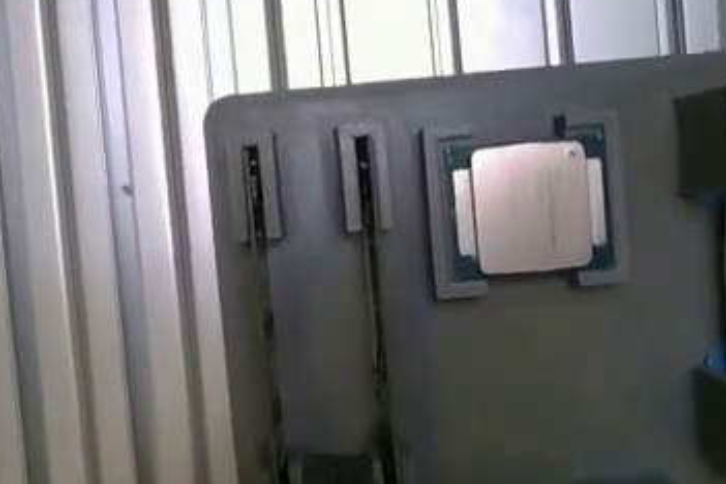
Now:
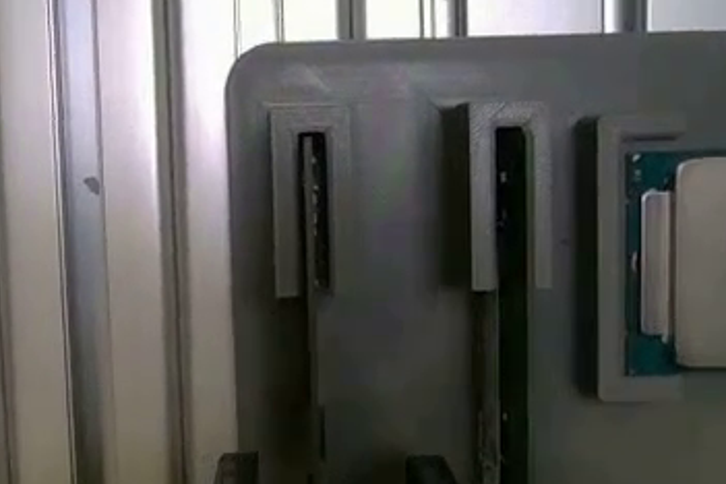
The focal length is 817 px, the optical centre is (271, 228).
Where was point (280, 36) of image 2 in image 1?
[234, 92]
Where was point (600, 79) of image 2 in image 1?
[429, 105]
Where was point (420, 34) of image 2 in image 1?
[320, 85]
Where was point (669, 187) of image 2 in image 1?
[468, 166]
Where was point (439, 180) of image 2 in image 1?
[335, 173]
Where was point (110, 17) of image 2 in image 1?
[132, 88]
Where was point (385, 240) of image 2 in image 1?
[305, 211]
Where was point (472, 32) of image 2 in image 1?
[352, 81]
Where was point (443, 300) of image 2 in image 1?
[343, 241]
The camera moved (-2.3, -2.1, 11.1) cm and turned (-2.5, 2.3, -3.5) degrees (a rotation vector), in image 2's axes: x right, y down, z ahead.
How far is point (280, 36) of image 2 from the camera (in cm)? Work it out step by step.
In image 1: (234, 92)
Lens distortion: small
Corrected for the turn = (234, 92) rotated by (2.5, -2.3, 3.5) degrees = (210, 52)
Shift in x = 210 − 280 = -70 px
Pixels from centre = 210 − 271 = -61 px
Depth = (focal length × move right − pixels from centre × move ahead) / shift = (817 × (-2.3) − (-61) × 11.1) / (-70) = (-1879.1 − (-677.1)) / (-70) = -1202 / (-70) = 17.2 cm
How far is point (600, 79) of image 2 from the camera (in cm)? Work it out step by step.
In image 1: (429, 105)
Lens distortion: small
Corrected for the turn = (429, 105) rotated by (2.5, -2.3, 3.5) degrees = (405, 78)
Shift in x = 405 − 600 = -195 px
Pixels from centre = 405 − 271 = 134 px
Depth = (focal length × move right − pixels from centre × move ahead) / shift = (817 × (-2.3) − 134 × 11.1) / (-195) = (-1879.1 − 1487.4) / (-195) = -3366.5 / (-195) = 17.3 cm
